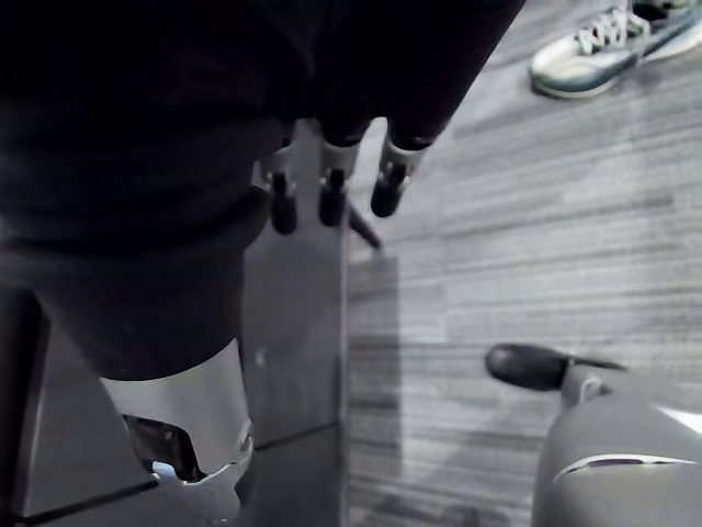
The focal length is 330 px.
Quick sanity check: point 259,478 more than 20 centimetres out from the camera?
Yep.
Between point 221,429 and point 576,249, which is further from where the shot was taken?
Point 576,249.
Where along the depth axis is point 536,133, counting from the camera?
Approximately 59.3 centimetres.
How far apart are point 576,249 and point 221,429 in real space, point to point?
Approximately 62.2 centimetres.
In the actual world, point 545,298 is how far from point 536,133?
Approximately 29.6 centimetres.
